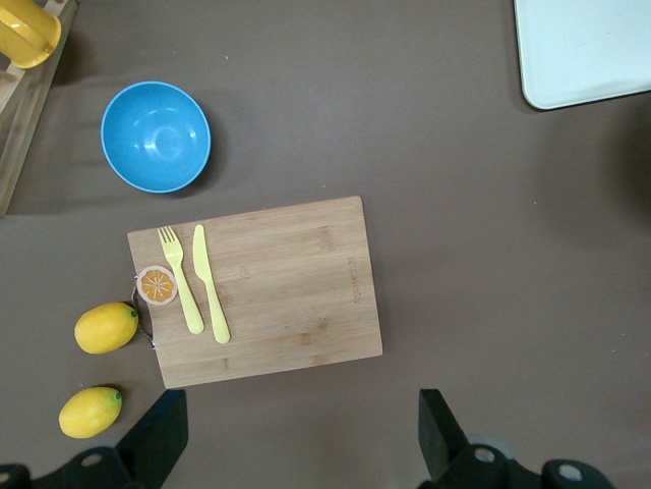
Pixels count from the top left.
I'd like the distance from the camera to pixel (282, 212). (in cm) Roughly 54.7 cm.
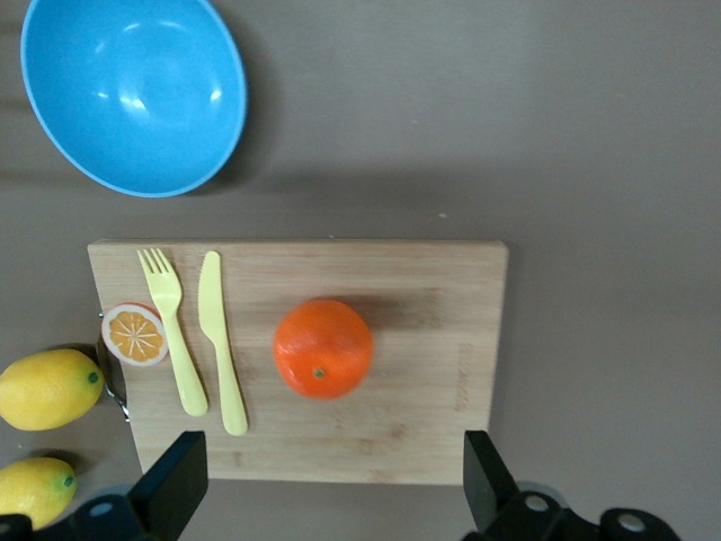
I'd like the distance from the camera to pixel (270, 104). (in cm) Roughly 31.3 cm.
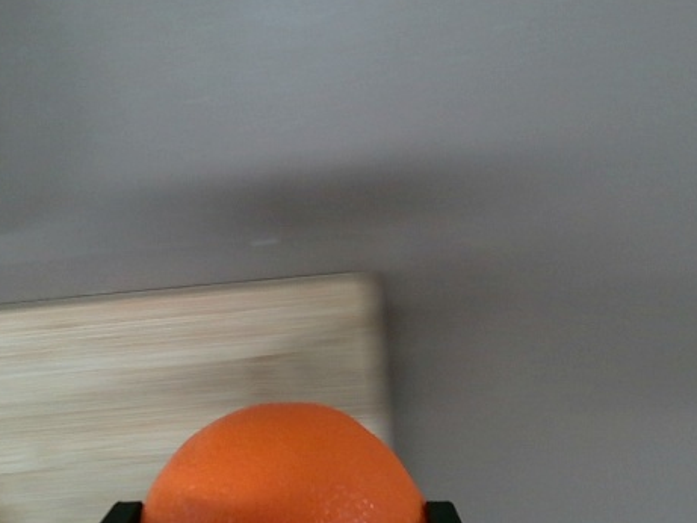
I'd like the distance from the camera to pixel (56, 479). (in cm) Roughly 30.1 cm.
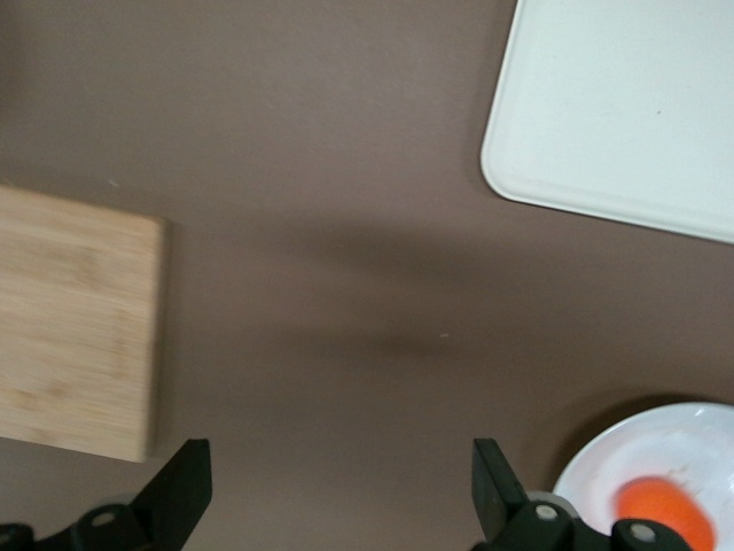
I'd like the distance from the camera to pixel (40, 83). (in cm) Roughly 34.9 cm.
